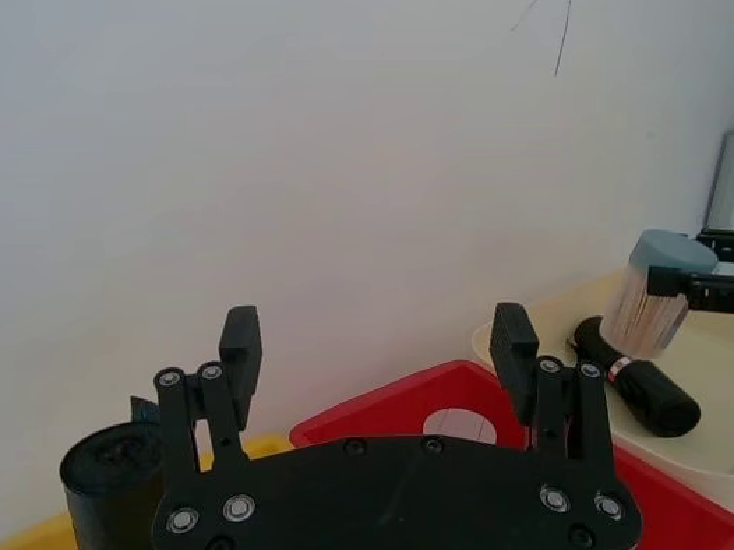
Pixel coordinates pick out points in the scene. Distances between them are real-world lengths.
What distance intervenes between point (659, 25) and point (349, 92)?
1.495 ft

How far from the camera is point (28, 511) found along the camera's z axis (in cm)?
36.9

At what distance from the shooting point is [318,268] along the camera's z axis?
45.9 centimetres

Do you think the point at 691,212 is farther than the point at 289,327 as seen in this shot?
Yes

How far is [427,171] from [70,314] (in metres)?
0.32

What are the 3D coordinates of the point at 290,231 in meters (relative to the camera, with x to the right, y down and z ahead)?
(-0.060, -0.034, 0.432)

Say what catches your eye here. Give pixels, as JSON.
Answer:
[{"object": "red-and-white band", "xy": [618, 369]}]

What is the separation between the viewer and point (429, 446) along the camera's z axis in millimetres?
127

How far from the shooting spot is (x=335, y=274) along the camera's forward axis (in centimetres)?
47.3

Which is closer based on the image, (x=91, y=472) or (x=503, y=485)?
(x=503, y=485)

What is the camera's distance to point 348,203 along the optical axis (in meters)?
0.46

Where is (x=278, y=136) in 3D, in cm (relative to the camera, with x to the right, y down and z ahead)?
(-6.5, -10.2, 40.2)

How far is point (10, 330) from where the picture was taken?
0.33m

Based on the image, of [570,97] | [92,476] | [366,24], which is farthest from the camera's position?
[570,97]

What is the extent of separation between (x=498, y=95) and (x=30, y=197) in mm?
408

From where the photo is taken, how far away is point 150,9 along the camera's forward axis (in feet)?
1.06

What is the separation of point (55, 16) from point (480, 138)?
0.37 m

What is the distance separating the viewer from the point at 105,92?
0.33m
